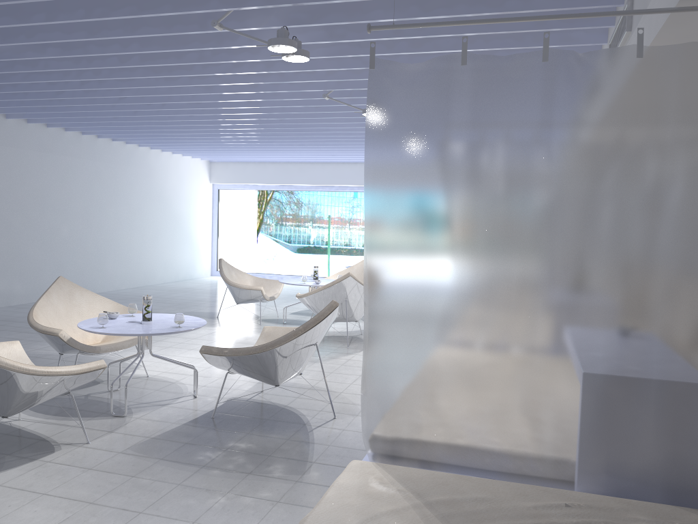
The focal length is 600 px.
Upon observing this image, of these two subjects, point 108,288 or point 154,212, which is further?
point 154,212

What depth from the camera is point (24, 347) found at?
5600 millimetres

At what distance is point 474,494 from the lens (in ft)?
6.28

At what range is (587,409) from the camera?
2080 mm

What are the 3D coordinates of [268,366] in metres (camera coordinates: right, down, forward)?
(-0.49, 0.63, 3.66)

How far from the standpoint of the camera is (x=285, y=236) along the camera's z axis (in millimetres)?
14423

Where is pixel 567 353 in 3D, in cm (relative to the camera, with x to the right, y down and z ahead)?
(76, 32, 211)

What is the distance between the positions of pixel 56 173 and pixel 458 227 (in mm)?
8100

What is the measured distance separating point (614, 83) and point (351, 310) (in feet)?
14.8

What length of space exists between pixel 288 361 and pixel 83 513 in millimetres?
1474

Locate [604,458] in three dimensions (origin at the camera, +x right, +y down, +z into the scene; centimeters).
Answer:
(87, 67, 206)

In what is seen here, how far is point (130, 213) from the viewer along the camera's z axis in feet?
34.2

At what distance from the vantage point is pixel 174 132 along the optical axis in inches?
344

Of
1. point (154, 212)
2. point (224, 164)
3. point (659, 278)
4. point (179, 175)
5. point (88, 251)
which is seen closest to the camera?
point (659, 278)

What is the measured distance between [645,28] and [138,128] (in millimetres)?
7352

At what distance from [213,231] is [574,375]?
1169cm

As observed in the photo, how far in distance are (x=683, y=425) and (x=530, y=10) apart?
235 cm

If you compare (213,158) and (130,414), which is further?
(213,158)

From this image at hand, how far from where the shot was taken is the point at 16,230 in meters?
8.10

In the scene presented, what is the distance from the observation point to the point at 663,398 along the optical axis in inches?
79.2

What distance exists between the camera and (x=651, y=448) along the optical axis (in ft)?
6.68

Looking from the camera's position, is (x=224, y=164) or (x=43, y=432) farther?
(x=224, y=164)

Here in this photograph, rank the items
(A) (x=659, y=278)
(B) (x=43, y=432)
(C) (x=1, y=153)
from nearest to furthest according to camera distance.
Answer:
(A) (x=659, y=278) < (B) (x=43, y=432) < (C) (x=1, y=153)
